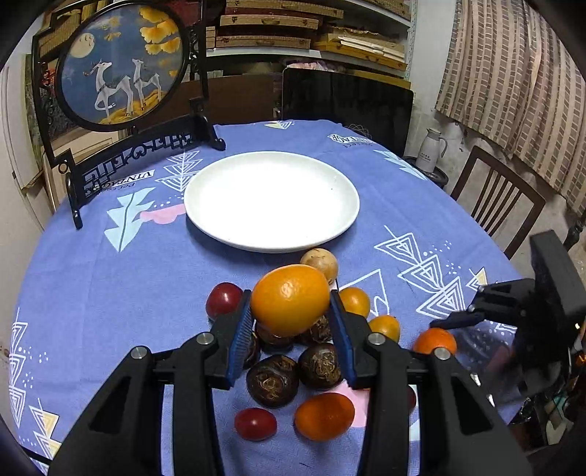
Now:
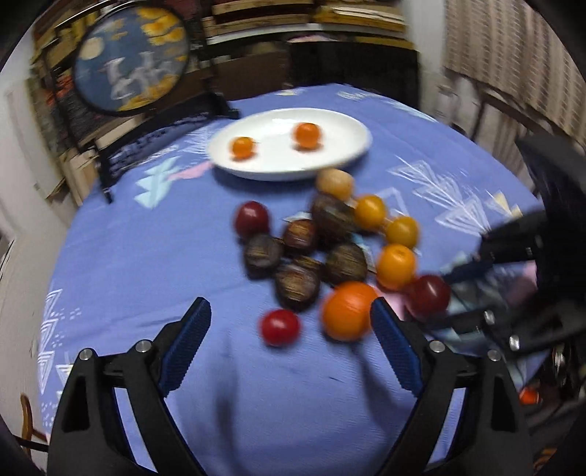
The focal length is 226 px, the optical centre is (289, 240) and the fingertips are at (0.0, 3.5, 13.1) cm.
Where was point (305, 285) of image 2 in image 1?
[281, 388]
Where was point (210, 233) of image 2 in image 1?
[179, 302]
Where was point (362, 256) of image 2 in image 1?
[338, 360]
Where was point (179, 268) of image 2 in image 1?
[148, 339]
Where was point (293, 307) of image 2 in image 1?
[269, 403]
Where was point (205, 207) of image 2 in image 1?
[175, 266]
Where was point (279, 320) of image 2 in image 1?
[255, 419]
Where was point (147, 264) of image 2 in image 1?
[115, 325]
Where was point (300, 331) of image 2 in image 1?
[275, 430]
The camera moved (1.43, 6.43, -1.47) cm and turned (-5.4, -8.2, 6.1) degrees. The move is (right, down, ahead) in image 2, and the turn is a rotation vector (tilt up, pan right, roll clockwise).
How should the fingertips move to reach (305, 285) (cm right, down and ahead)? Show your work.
Match in image 1: (281, 388)
Lens distortion: too large to triangulate
Depth ~ 17.0 cm
Right of the camera = (x - centre x) * depth / focal length = (305 - 289) * 17.0 / 226 = 1.2 cm
Down from the camera = (y - centre y) * depth / focal length = (285 - 240) * 17.0 / 226 = 3.4 cm
Offset = (right, down, depth) - fingertips = (1.2, 3.4, 17.0) - (0.0, 3.5, 13.1) = (1.2, -0.1, 3.9) cm
Between the fingers? no
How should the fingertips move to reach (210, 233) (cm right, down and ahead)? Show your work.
Match in image 1: (179, 302)
Lens distortion: too large to triangulate
Depth ~ 24.7 cm
Right of the camera ~ -9.1 cm
Down from the camera ~ -0.9 cm
Offset = (right, down, depth) - fingertips = (-9.1, -0.9, 24.7) - (0.0, 3.5, 13.1) = (-9.1, -4.4, 11.6) cm
Between the fingers? no
